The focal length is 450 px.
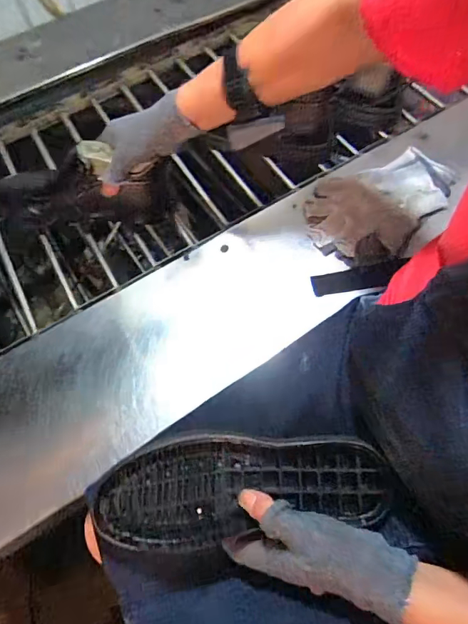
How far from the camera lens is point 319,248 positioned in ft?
2.078

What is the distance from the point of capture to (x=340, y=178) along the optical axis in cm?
67.1

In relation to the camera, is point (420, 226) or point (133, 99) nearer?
point (420, 226)

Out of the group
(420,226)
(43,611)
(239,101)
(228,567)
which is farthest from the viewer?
(43,611)

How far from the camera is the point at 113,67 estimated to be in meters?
0.871

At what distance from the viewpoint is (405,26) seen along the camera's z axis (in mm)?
359

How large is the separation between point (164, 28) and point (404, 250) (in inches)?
27.17

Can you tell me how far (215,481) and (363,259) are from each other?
346 mm

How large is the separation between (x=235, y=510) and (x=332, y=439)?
12.0cm

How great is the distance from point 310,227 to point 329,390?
0.876 ft

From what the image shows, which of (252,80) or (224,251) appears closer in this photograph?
(252,80)

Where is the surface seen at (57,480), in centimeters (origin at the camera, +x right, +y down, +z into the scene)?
(-24.0, 23.0, 61.5)

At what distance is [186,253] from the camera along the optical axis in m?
0.658

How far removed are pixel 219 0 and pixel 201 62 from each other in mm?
134

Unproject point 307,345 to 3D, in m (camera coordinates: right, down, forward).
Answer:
(0.084, 0.038, 0.520)

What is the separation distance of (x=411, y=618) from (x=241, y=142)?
19.75 inches

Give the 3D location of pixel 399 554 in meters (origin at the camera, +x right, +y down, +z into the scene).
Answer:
(0.142, 0.209, 0.390)

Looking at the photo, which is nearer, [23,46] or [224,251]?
[224,251]

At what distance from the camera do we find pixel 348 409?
452 mm

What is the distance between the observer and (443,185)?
0.644 metres

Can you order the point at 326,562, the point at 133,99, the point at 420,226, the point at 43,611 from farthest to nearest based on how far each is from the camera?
the point at 43,611
the point at 133,99
the point at 420,226
the point at 326,562

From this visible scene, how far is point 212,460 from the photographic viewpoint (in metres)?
0.471

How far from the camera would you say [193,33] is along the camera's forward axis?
0.914 metres
